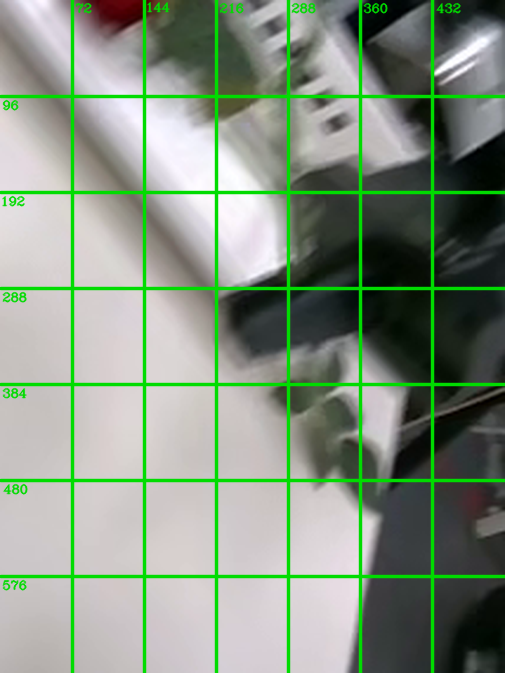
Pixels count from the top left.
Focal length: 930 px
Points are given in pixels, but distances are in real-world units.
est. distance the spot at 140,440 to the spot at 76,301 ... 9.3cm.
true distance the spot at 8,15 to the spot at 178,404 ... 26.5cm.
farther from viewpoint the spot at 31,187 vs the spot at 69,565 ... The spot at 31,187.
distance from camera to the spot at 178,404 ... 60.0cm.
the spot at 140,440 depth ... 55.3cm.
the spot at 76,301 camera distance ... 56.0cm.
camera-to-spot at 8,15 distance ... 58.8cm.
